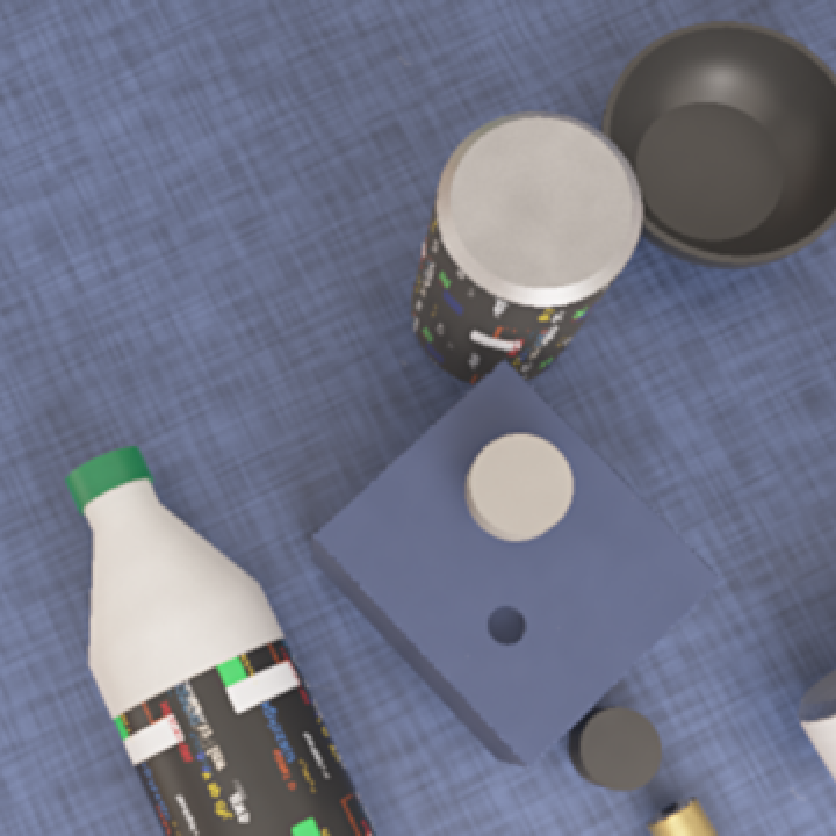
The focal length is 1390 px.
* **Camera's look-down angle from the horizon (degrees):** 77
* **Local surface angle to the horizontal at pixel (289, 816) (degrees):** 17
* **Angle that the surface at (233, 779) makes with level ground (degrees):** 3
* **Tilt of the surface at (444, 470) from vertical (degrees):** 90
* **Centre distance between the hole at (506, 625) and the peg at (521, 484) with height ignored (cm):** 4.5
